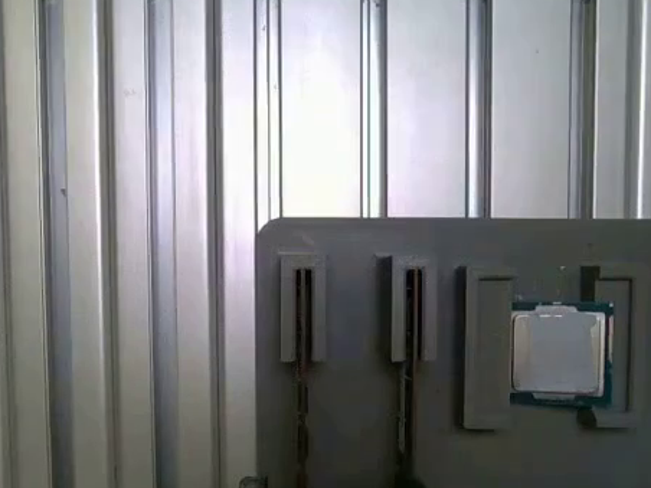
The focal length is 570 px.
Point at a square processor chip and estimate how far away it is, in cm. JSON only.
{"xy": [560, 340], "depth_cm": 19.9}
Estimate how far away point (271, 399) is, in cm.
20.8
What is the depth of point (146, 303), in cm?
21.3
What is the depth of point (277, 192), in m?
0.211
